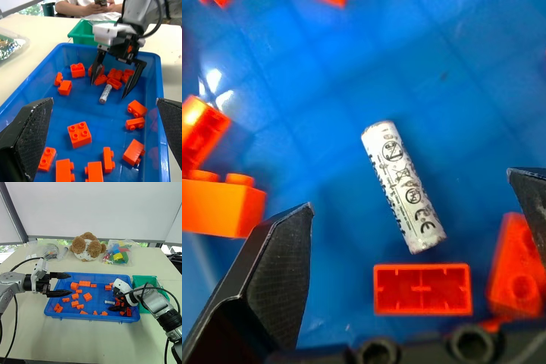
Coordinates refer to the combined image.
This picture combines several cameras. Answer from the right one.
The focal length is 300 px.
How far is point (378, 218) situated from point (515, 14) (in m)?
0.116

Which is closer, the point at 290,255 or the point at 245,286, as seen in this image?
the point at 245,286

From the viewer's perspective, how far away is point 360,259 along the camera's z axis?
0.122m

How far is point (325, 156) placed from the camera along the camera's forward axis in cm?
13.4

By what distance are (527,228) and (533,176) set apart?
29 mm

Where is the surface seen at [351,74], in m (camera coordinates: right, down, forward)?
(-0.006, -0.050, 0.141)

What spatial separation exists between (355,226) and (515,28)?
4.63 inches

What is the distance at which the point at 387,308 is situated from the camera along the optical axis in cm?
10.4

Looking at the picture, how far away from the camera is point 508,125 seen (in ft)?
0.415

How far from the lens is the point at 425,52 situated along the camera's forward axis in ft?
0.454

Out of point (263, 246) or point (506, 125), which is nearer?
point (263, 246)

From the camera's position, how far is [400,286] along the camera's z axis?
0.105 m

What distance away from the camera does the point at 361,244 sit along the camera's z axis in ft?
0.407

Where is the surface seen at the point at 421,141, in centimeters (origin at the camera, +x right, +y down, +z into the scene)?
(2.5, -1.8, 13.0)

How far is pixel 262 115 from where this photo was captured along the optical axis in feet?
0.467

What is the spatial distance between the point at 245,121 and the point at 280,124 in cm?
1.7

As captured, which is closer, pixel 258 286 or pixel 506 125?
pixel 258 286

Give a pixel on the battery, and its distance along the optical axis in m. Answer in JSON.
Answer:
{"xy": [403, 197], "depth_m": 0.113}
